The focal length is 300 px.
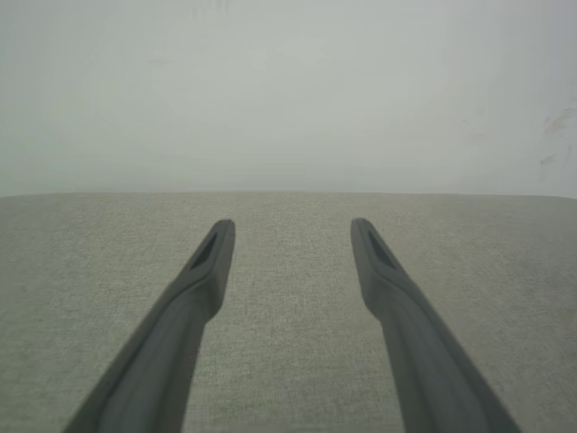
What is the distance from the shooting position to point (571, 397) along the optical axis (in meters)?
0.196

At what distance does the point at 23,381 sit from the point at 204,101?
1.493 feet

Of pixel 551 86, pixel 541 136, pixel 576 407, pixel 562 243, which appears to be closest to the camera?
pixel 576 407

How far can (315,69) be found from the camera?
0.513 meters

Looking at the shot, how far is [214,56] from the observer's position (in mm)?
488

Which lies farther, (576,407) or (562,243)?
(562,243)

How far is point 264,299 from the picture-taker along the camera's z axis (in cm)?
25.9

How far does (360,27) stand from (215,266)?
54.3 centimetres

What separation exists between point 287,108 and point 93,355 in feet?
1.529

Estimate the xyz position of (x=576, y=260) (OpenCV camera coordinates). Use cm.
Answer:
(34.9, 5.4, 33.0)

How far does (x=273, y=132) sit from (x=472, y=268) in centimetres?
40.6

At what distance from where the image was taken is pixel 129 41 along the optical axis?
0.465 meters

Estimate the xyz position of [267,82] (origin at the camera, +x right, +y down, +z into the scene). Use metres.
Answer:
(-0.038, -0.238, 0.516)

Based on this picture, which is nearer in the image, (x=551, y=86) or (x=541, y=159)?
(x=551, y=86)

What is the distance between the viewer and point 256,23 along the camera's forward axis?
1.538ft

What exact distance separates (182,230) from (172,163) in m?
0.280

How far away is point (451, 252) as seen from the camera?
1.075 feet

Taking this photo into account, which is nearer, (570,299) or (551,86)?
(570,299)

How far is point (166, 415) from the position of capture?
5.9 cm

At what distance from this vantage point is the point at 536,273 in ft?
0.994

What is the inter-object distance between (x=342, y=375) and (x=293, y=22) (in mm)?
507

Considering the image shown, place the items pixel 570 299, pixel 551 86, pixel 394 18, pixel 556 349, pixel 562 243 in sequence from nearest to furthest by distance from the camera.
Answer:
pixel 556 349, pixel 570 299, pixel 562 243, pixel 394 18, pixel 551 86

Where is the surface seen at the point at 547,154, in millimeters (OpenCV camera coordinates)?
(619, -147, 653)
